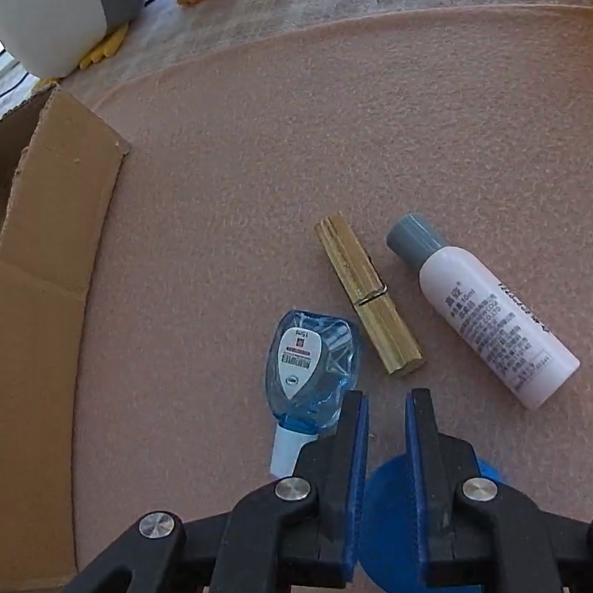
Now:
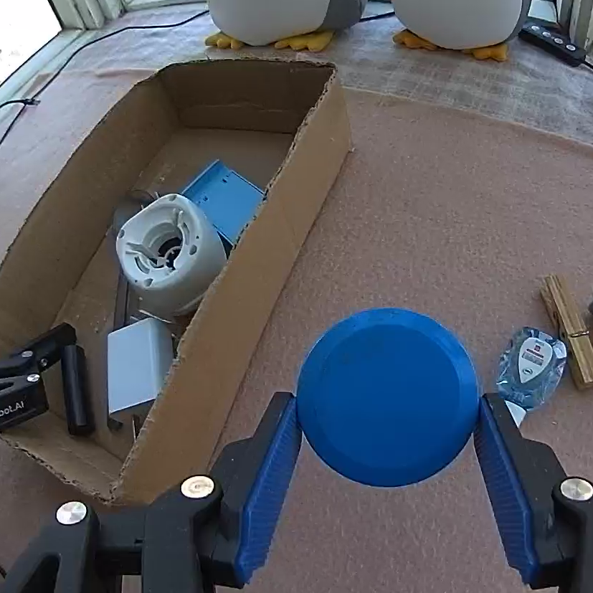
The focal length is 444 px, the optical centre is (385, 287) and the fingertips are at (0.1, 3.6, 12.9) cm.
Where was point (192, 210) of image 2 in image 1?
out of view
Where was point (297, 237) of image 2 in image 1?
[72, 281]
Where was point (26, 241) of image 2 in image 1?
out of view
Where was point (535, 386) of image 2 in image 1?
[318, 398]
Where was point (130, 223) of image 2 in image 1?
out of view
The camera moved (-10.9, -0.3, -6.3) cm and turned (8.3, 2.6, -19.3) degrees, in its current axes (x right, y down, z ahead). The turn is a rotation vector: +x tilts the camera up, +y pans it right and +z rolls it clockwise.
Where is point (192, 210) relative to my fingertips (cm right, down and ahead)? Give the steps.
In image 1: out of view, so can't triangulate
Depth by eye ≈ 20.6 cm
Right of the camera ≈ -9.7 cm
Down from the camera ≈ -3.9 cm
From the fingertips = (right, down, depth) − fingertips = (-9.7, -3.9, 20.6) − (0.1, 3.6, 12.9) = (-9.8, -7.5, 7.7) cm
Between the fingers? no
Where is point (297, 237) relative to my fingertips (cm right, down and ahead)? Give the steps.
In image 1: (72, 281)
Lens distortion: too large to triangulate
Depth by eye ≈ 23.9 cm
Right of the camera = (x − centre x) × depth / focal length = (297 − 385) × 23.9 / 444 = -4.7 cm
Down from the camera = (y − centre y) × depth / focal length = (237 − 287) × 23.9 / 444 = -2.7 cm
From the fingertips = (right, down, depth) − fingertips = (-4.7, -2.7, 23.9) − (0.1, 3.6, 12.9) = (-4.8, -6.3, 11.0) cm
Between the fingers? no
